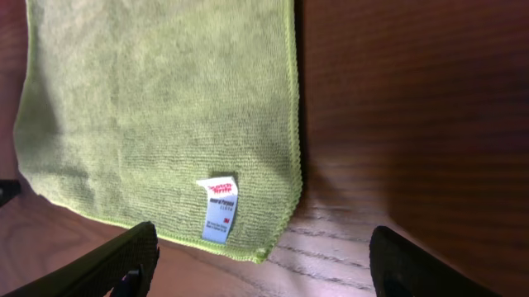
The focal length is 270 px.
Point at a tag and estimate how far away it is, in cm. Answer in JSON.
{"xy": [219, 186], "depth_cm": 14.8}
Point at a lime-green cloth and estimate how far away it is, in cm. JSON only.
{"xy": [160, 97], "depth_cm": 17.5}
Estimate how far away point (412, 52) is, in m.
0.104
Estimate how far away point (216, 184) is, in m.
0.148
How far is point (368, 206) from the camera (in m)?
0.113
